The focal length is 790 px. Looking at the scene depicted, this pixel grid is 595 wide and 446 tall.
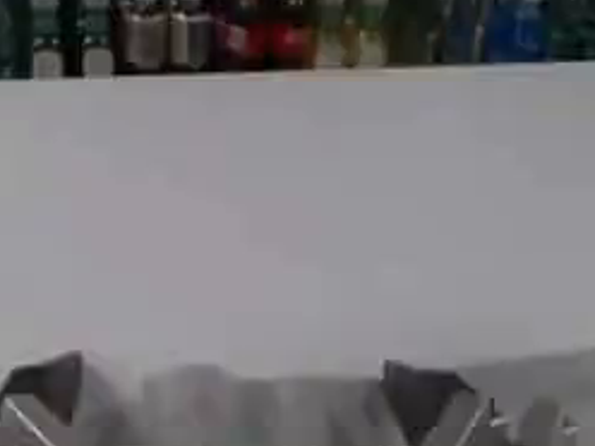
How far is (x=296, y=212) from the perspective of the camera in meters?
0.32

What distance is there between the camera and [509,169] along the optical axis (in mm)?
366

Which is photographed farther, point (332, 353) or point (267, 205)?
point (267, 205)

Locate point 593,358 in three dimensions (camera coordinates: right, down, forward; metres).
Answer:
(0.093, 0.043, 0.269)

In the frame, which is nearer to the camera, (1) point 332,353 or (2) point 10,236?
(1) point 332,353

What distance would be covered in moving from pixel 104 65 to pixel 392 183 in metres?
0.89

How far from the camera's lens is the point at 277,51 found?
1218mm

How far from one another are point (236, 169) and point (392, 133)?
0.276ft

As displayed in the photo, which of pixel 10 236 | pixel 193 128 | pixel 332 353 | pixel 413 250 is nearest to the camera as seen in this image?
pixel 332 353

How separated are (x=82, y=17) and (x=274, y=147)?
860 millimetres

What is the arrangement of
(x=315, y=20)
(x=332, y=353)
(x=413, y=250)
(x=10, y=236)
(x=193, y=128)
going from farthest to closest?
1. (x=315, y=20)
2. (x=193, y=128)
3. (x=413, y=250)
4. (x=10, y=236)
5. (x=332, y=353)

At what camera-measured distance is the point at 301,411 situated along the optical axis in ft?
0.76

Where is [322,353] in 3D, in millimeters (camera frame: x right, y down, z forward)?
(7, 41, 253)

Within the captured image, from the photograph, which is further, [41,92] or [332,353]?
[41,92]

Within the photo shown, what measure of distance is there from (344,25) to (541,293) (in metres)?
1.00

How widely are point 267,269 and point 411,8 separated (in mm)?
1048

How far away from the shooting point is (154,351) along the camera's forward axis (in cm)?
24.3

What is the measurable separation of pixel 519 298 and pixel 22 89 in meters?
0.25

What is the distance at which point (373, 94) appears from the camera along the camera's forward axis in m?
0.41

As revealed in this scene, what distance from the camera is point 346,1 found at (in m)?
1.29

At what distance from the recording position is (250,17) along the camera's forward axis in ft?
3.87

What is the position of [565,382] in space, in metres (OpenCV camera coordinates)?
(0.080, 0.049, 0.258)

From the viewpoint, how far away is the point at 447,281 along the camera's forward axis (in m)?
0.29
